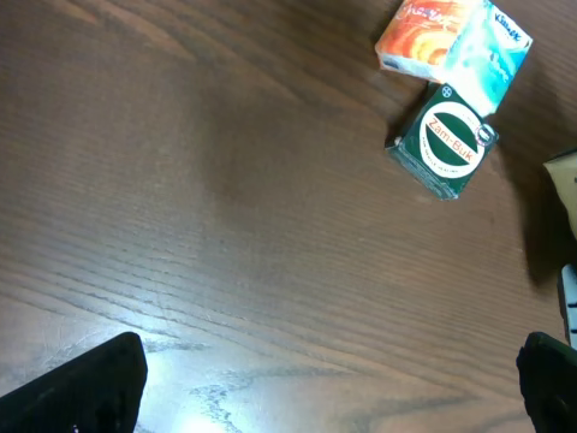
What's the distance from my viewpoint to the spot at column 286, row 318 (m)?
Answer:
I'd say 0.280 metres.
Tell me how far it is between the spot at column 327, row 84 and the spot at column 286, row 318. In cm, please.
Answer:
My estimate is 17.1 centimetres.
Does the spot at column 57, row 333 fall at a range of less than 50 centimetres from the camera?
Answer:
yes
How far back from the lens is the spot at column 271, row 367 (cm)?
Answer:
Looks like 27.8 centimetres.
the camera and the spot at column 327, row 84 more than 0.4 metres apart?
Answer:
no
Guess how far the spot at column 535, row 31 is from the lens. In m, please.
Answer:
The camera is 0.316 metres from the spot at column 535, row 31.
